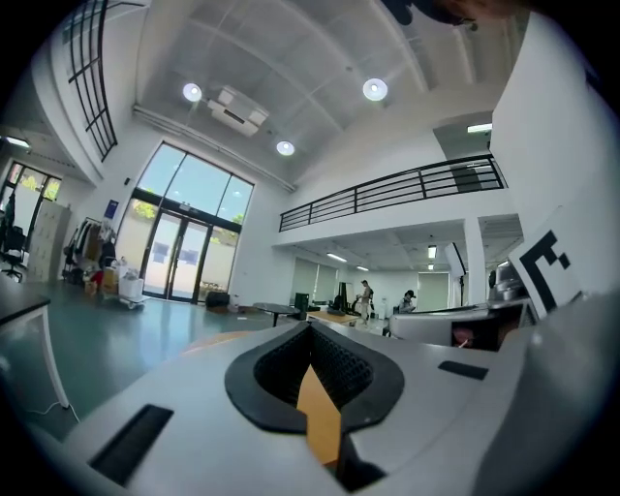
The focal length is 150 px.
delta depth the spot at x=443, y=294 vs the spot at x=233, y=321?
Around 1.56 m
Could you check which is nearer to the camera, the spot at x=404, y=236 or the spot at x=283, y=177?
The spot at x=404, y=236
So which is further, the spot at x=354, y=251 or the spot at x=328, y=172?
The spot at x=354, y=251
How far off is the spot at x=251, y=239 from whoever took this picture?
Around 4.68 m
